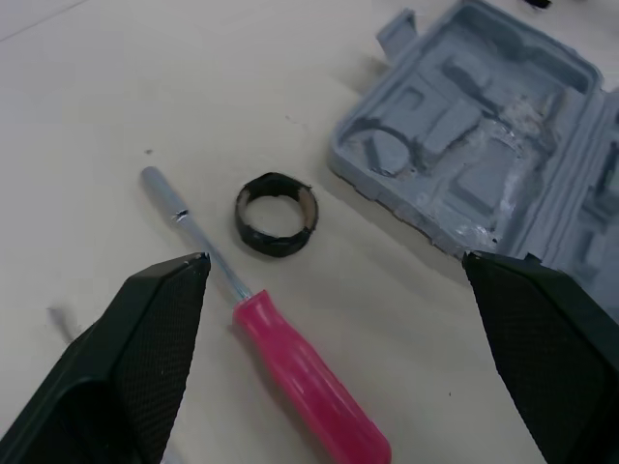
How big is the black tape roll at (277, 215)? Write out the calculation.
Physical span ≈ 4.0 cm
Opposite edges: (238, 196), (311, 233)
Span in pixels = √((311 - 238)² + (233 - 196)²) = 82 px
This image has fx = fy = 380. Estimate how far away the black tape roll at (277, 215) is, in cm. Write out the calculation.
Depth = focal length × physical span / span in pixels = 380 × 4.0 / 82 = 18.5 cm
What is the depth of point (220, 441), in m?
0.146
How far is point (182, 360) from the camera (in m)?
0.081
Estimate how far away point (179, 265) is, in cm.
8.6
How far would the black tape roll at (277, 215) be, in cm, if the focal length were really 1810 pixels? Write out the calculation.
Depth = focal length × physical span / span in pixels = 1810 × 4.0 / 82 = 88.3 cm
